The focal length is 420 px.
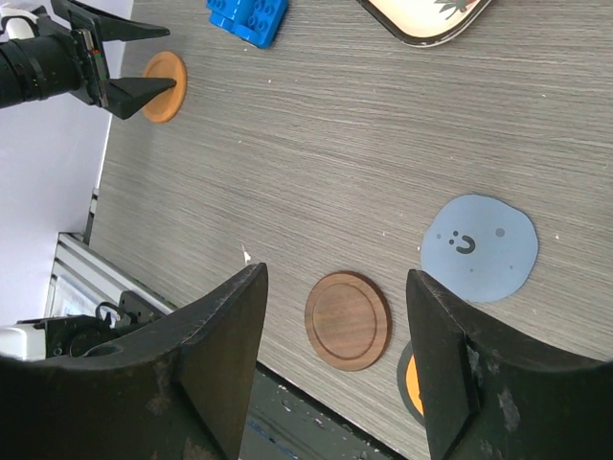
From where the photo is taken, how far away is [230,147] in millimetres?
477

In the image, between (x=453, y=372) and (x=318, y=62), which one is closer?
(x=453, y=372)

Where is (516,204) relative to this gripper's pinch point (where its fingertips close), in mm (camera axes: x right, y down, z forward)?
(146, -36, 144)

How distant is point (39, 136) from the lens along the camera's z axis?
0.641 meters

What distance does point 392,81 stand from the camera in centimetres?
35.7

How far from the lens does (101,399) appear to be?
2.04 inches

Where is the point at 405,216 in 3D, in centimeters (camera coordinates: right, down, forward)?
(8.5, -1.2, 34.7)

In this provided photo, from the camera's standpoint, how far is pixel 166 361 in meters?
0.070

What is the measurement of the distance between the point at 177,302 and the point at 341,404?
0.829 ft

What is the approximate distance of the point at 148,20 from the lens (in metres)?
0.579

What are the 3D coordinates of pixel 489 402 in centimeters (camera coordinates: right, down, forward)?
(2.9, 2.7, 6.3)

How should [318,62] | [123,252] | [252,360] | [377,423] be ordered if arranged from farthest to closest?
[123,252]
[318,62]
[377,423]
[252,360]

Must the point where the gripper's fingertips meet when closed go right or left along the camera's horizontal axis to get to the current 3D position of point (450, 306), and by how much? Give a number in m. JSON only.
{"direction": "right", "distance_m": 0.027}

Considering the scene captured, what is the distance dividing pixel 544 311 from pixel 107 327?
1.402 feet

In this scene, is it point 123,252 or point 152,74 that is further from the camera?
point 123,252

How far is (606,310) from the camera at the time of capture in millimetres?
257

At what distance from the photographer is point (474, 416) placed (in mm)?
70

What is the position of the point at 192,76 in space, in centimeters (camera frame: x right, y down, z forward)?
(-13.8, -18.8, 51.9)

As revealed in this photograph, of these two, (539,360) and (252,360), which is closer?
(539,360)

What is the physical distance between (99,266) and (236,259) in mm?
282

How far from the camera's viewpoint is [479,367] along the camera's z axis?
0.068 metres

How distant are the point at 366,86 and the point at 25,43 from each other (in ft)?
1.116

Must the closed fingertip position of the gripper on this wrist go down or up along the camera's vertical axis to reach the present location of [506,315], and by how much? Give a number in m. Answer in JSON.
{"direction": "down", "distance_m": 0.047}

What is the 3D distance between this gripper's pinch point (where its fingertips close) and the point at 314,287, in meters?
0.249

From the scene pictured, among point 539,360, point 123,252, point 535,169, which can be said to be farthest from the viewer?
point 123,252

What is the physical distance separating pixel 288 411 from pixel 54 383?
40.7cm

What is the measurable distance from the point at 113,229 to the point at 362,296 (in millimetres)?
420
